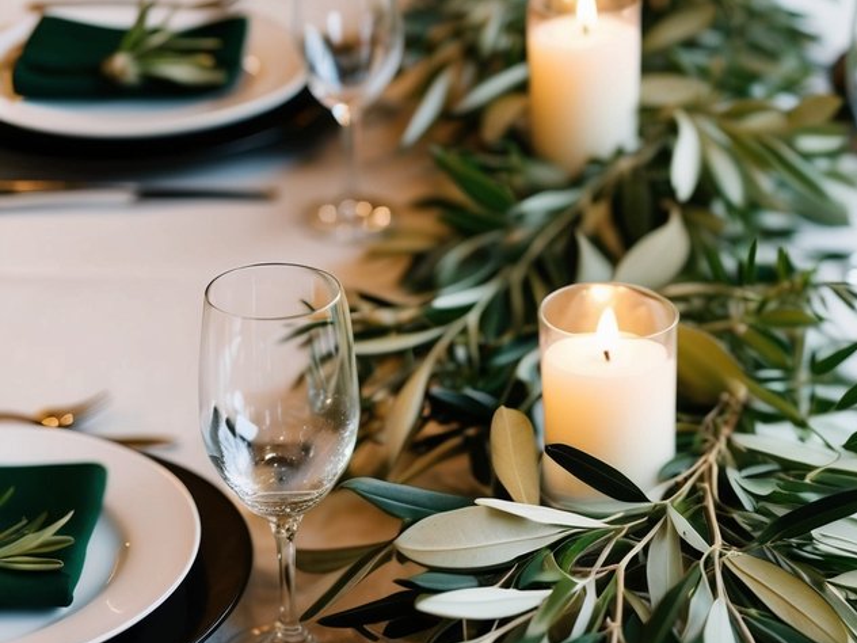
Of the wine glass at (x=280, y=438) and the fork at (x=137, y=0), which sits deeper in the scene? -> The fork is further.
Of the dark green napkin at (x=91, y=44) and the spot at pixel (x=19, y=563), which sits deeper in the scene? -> The dark green napkin at (x=91, y=44) is further.
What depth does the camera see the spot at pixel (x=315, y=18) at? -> Somewhere near 200.1 cm.
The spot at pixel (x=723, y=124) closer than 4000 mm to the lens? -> Yes.
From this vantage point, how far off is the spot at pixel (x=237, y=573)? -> Approximately 167.0 cm.
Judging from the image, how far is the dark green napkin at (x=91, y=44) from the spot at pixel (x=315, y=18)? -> Roughly 24.9 cm in a straight line.
